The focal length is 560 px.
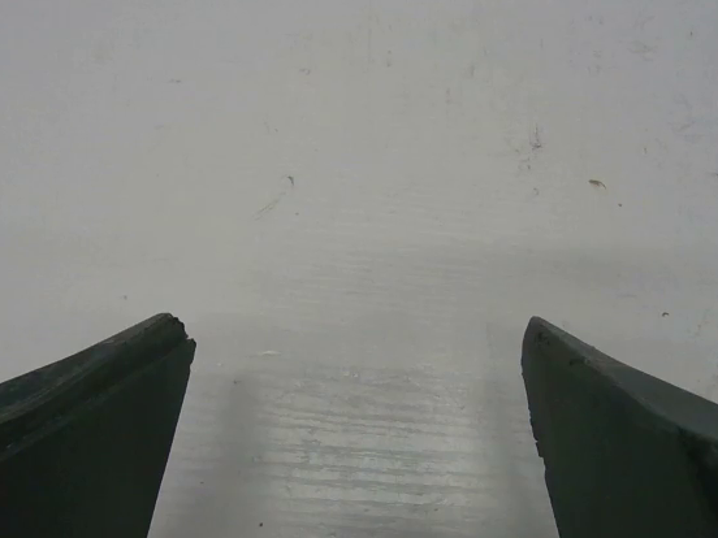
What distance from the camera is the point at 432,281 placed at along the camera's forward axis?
19.8 centimetres

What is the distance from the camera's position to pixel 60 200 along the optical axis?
0.728ft

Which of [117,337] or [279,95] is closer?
[117,337]

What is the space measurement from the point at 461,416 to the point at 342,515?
0.154ft

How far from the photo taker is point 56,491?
0.274 ft

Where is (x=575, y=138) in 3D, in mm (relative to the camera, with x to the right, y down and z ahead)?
(86, -52, 220)

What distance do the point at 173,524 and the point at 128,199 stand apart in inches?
4.74

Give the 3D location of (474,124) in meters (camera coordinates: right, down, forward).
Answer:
(0.047, -0.059, 0.226)

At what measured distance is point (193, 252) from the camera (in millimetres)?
208

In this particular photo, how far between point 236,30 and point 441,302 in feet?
0.524

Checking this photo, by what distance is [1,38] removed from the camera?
0.263m

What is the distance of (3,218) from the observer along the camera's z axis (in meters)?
0.220

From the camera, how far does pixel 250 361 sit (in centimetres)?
19.0

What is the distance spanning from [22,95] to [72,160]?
4.7cm

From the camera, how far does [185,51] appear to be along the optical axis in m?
0.253

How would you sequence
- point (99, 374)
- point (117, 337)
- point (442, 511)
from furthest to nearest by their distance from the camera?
point (442, 511), point (117, 337), point (99, 374)

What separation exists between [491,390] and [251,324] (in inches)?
3.29

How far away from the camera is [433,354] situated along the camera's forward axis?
18.7 centimetres

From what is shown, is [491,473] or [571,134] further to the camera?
[571,134]

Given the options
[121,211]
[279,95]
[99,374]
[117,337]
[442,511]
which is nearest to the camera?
[99,374]

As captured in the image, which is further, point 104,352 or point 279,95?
point 279,95

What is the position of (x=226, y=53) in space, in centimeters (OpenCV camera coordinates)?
(-5.9, -9.6, 25.0)

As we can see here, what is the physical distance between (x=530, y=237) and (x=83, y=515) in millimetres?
163
